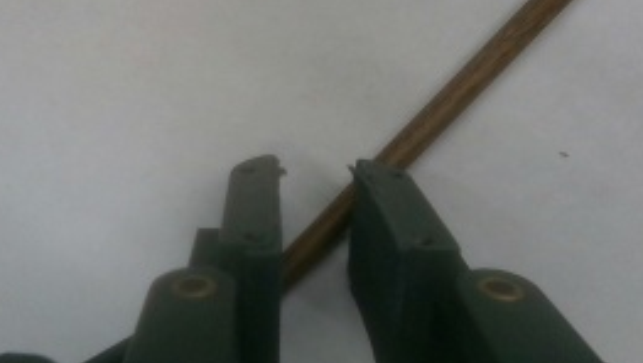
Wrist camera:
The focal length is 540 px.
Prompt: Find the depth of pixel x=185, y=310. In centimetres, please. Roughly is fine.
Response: It's 6 cm away.

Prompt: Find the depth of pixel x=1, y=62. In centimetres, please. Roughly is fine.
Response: It's 11 cm away.

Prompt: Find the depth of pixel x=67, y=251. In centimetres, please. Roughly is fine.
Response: It's 11 cm away.

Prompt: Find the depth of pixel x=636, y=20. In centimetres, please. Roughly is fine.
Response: It's 13 cm away.

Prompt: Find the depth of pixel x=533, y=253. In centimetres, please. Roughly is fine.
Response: It's 12 cm away.

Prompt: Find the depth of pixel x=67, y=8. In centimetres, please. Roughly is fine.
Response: It's 11 cm away.

